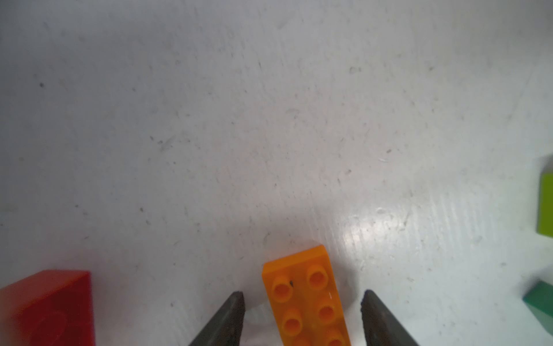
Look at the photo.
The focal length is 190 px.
**Question:** The spot at x=186, y=130 is how far from the camera (cm)? Return JSON.
**Answer:** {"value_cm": 8.5}

**Question:** What's the range from the camera to the orange oblong brick located at x=308, y=299 (cm)? Return JSON.
**Answer:** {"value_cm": 8.6}

**Question:** What's the depth of the spot at x=69, y=236 in this frame (cm)? Return JSON.
**Answer:** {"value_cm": 8.6}

**Question:** Measure the straight-line distance from the spot at x=467, y=84 to the orange oblong brick located at x=308, y=299. Give it in cm. Return JSON.
**Answer:** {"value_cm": 12.0}

**Question:** Distance of the spot at x=467, y=84 from the lens (cm)? Return JSON.
**Answer:** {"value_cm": 9.1}

**Question:** Is the gap between the camera and the spot at x=157, y=151 smaller than 5.5 cm? Return JSON.
**Answer:** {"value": false}

